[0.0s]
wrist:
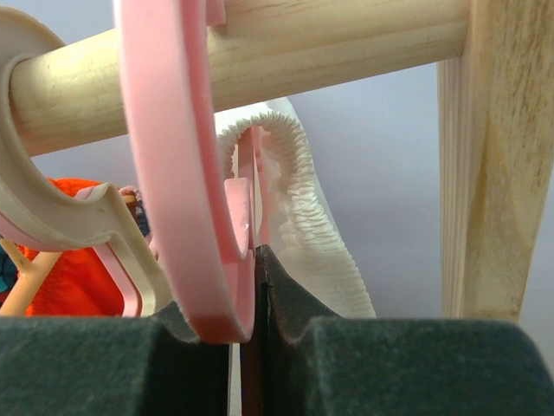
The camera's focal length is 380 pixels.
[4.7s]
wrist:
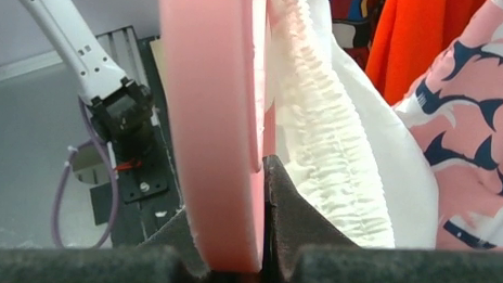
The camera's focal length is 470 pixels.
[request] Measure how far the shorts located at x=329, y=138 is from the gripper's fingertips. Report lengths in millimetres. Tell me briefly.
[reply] Close to 36mm.
